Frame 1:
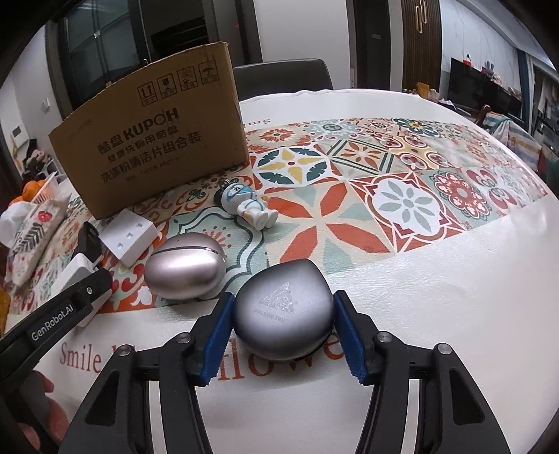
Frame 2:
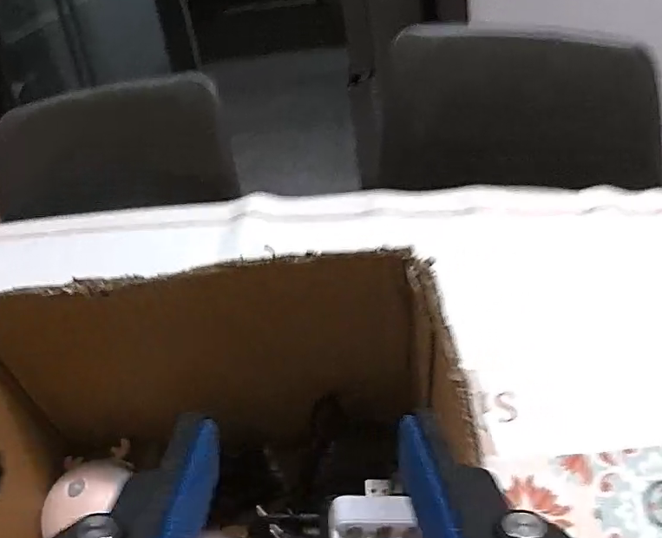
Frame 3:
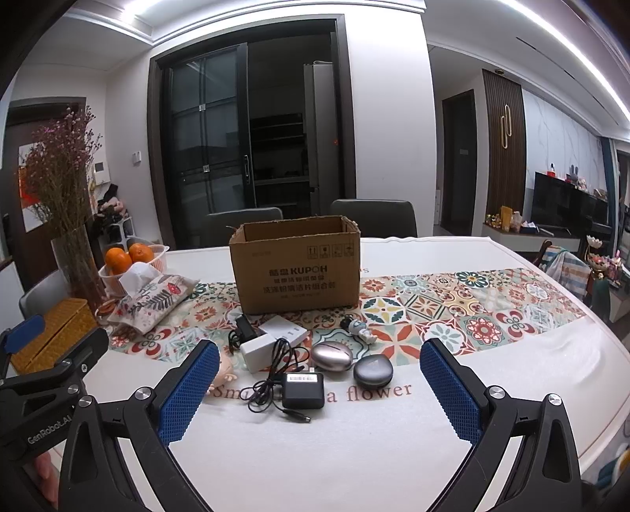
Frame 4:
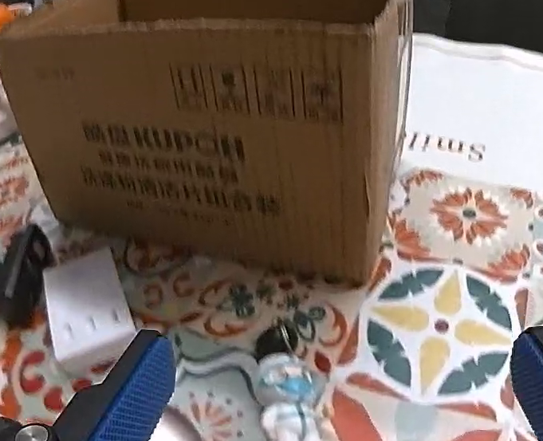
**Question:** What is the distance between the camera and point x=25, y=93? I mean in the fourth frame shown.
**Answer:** Approx. 26.4 cm

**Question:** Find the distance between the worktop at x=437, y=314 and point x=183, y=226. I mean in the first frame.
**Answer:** Approx. 22.0 cm

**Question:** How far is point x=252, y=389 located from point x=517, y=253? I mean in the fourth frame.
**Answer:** Approx. 18.2 cm

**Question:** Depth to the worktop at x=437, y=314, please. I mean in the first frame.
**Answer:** Approx. 10.8 cm

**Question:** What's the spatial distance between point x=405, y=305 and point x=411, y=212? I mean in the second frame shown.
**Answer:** Approx. 28.4 cm

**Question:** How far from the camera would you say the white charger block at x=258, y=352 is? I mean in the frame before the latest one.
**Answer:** Approx. 32.2 cm

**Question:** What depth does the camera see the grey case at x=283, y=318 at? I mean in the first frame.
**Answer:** Approx. 9.4 cm

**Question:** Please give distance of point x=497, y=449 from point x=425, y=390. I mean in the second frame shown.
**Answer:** Approx. 11.3 cm

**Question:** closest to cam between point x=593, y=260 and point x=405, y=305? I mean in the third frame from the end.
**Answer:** Point x=405, y=305

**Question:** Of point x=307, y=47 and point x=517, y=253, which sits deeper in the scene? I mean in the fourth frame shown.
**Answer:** Point x=517, y=253

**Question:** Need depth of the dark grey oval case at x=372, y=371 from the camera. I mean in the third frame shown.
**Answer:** Approx. 29.3 cm

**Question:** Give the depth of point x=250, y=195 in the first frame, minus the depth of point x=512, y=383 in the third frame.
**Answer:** -8.0 cm

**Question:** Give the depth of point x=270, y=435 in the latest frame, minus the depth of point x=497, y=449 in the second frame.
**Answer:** -11.0 cm

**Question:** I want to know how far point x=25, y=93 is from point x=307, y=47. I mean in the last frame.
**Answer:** Approx. 18.1 cm

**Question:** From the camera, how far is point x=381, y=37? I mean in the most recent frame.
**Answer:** Approx. 18.9 cm

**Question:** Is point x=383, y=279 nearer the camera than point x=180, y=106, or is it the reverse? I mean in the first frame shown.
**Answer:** Point x=383, y=279

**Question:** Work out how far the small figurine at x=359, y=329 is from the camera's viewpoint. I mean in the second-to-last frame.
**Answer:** Approx. 38.2 cm

